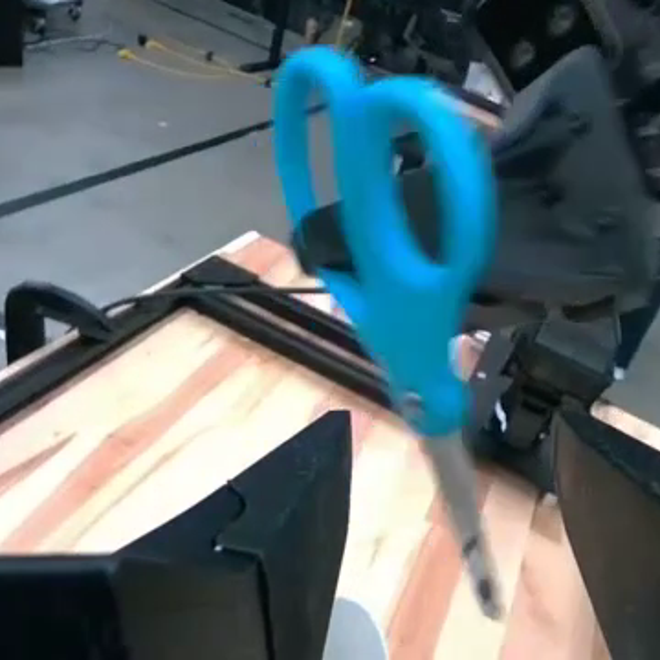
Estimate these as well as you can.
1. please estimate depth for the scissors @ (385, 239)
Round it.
4 inches
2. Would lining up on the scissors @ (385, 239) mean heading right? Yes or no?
No
